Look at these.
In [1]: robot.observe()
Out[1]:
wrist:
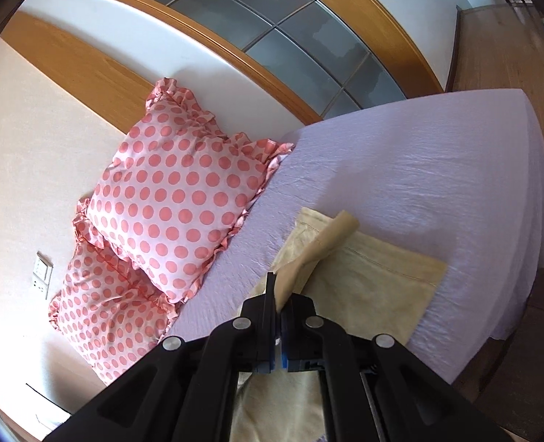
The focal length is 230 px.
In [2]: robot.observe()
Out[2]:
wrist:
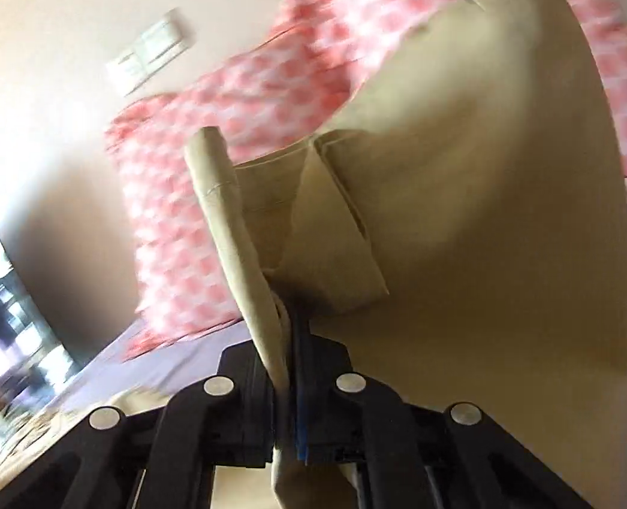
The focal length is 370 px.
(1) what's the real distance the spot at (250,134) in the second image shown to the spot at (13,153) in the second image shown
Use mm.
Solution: 815 mm.
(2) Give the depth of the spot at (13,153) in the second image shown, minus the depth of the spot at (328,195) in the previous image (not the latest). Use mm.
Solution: 509 mm.
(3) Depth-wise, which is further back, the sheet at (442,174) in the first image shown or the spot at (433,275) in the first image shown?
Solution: The sheet at (442,174) in the first image shown.
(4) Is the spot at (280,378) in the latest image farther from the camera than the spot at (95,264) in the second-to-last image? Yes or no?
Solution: No.
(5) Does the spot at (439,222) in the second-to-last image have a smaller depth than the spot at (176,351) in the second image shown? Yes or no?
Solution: Yes.
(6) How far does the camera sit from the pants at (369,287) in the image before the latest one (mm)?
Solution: 146 mm.
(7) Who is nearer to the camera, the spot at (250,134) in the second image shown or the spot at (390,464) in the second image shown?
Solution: The spot at (390,464) in the second image shown.
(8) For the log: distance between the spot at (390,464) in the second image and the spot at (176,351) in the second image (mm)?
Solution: 544 mm.
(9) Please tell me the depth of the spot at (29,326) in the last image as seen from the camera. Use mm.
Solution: 852 mm.
